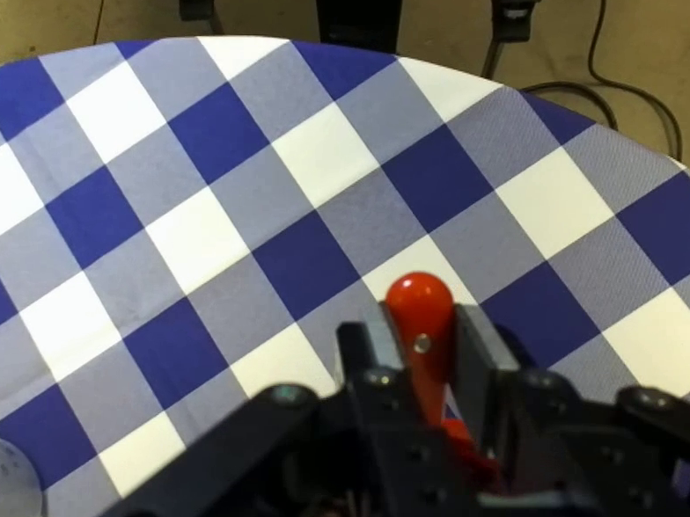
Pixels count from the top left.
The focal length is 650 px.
<question>Point (291, 416): more than 7 cm from the lens or not?</question>
<answer>Yes</answer>
<question>Is point (119, 190) or point (606, 417) the nearer one? Reply in plain English.</question>
<answer>Point (606, 417) is in front.</answer>
<question>distance point (634, 294) and point (119, 190)
Report lengths in centimetres. Reply in plain English.</question>
<answer>Best guess: 27.2 cm.</answer>
<question>I need to know which of point (280, 439) and point (634, 294) is farther from the camera. Reply in plain English.</question>
<answer>It would be point (634, 294).</answer>
<question>Point (429, 291) is it farther from camera than point (561, 200)?</question>
<answer>No</answer>
<question>Point (561, 200) and point (606, 417): distance? Report lengths in centimetres. Reply in plain English.</question>
<answer>Around 23.4 cm, point to point.</answer>
<question>How far would I have to move to get from point (291, 416) to point (429, 291) in a straight line? Report lengths in centimetres. Reply in plain English.</question>
<answer>Roughly 6.7 cm.</answer>
